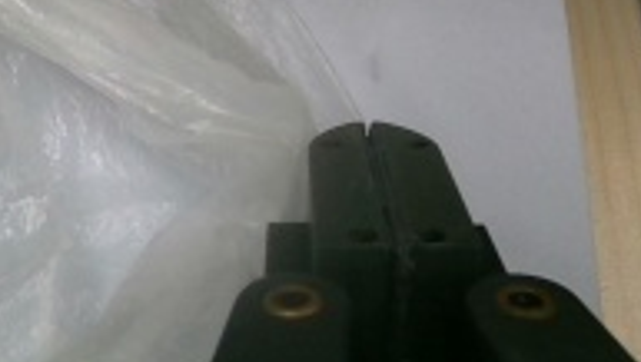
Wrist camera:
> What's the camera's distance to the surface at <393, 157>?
96mm
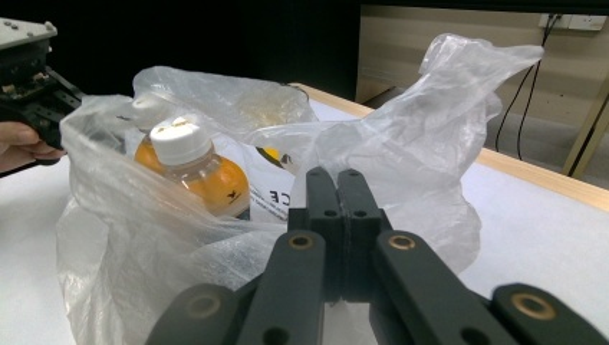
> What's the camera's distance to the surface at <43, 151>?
333mm
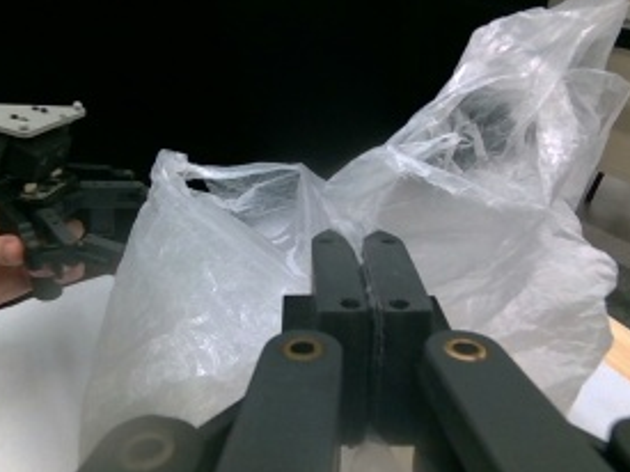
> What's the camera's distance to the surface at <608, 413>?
369mm
